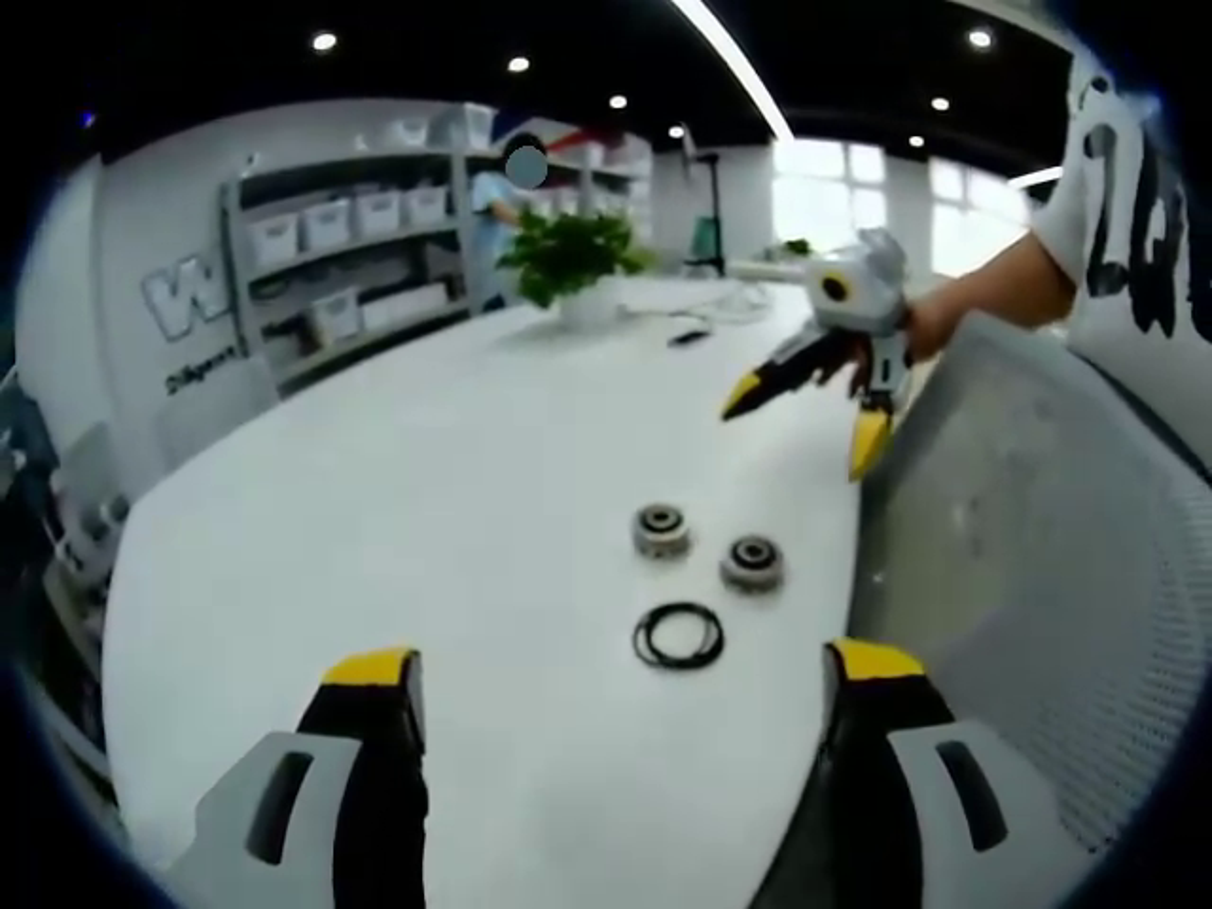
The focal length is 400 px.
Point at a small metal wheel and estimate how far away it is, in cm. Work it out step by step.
Location: (658, 529)
Opposite edges: (633, 531), (688, 531)
Apparent size = 688 - 633 = 55 px
Real size: about 3.8 cm
Distance = focal length * real size / apparent size = 400 * 3.8 / 55 = 27.6 cm
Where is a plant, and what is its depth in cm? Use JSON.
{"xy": [561, 254], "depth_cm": 79.3}
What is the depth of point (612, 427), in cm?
45.3
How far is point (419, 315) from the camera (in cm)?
225.6
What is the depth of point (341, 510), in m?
0.348
